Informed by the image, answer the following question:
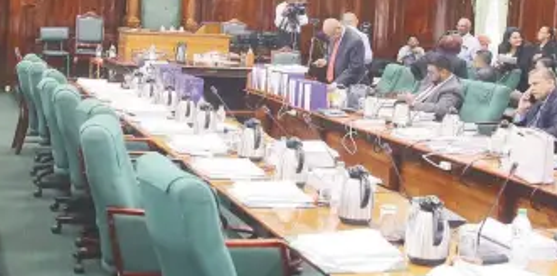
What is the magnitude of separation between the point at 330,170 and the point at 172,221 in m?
1.26

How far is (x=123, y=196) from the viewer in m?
3.54

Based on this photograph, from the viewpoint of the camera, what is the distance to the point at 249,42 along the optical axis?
11589 mm

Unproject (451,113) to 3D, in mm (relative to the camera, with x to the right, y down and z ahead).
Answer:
(997, -141, 5590)

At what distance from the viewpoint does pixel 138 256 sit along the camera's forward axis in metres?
3.42

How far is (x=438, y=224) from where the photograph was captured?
277 centimetres

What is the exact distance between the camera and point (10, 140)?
8.44 m

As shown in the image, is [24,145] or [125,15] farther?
[125,15]

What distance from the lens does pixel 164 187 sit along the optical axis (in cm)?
255

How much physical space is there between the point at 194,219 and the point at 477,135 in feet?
11.1

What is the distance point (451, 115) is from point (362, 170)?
2.39 m

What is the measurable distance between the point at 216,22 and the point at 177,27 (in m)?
0.64

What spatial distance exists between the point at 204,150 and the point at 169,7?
8.48m

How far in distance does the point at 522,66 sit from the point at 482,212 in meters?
6.63

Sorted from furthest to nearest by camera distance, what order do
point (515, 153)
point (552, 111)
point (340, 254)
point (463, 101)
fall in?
point (463, 101), point (552, 111), point (515, 153), point (340, 254)

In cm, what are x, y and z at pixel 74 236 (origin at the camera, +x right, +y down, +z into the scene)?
(-109, 53, 526)

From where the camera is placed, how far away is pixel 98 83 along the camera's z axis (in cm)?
800

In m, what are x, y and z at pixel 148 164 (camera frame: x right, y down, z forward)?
(-0.37, 0.07, 2.76)

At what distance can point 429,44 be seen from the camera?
14.3m

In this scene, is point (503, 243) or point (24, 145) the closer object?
point (503, 243)

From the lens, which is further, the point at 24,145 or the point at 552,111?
the point at 24,145

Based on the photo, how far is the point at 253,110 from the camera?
8007mm

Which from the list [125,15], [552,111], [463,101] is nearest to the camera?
[552,111]
